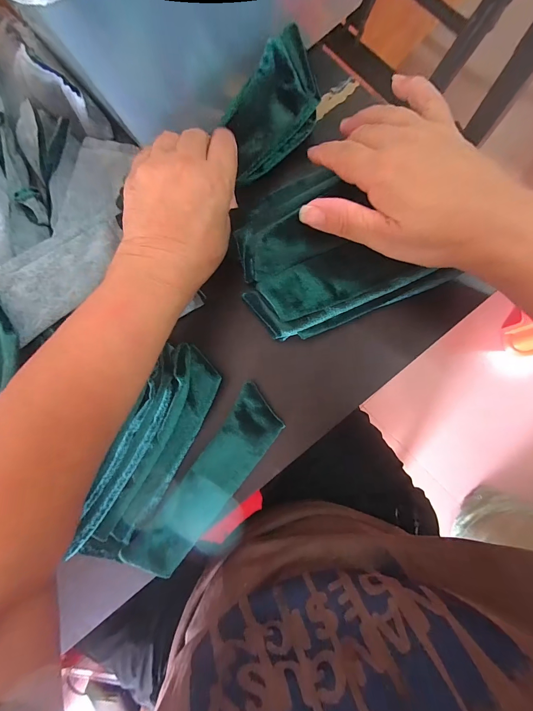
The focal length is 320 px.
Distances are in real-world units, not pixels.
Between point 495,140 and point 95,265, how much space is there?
1479 mm

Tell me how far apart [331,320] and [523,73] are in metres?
0.374

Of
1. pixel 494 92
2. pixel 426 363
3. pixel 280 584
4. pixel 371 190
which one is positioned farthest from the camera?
pixel 426 363

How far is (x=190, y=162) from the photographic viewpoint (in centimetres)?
21.0

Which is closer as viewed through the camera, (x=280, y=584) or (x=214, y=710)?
(x=214, y=710)

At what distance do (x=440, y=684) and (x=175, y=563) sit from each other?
0.197m

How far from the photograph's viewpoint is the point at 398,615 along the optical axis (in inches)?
8.46

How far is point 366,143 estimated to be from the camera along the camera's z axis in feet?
0.684

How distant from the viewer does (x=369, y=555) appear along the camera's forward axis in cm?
28.7

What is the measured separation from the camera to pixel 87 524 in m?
0.254

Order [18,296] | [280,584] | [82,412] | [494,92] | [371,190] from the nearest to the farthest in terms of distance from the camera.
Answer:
[82,412] → [371,190] → [18,296] → [280,584] → [494,92]

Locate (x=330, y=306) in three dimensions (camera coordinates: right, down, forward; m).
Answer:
(0.050, -0.038, 0.247)

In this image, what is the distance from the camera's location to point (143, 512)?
0.274 metres

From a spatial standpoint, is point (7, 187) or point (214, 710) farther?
point (7, 187)

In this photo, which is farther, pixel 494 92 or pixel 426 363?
pixel 426 363

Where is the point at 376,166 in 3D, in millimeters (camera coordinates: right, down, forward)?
(68, -117, 197)

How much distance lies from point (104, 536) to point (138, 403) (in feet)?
0.387

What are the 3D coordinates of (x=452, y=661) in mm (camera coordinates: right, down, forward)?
(109, 180, 187)

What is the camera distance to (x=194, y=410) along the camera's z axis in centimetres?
26.5

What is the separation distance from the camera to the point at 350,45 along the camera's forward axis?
51.0cm

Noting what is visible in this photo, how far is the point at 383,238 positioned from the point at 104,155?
0.252 metres

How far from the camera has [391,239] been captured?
0.202 metres

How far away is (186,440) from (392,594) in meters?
0.189
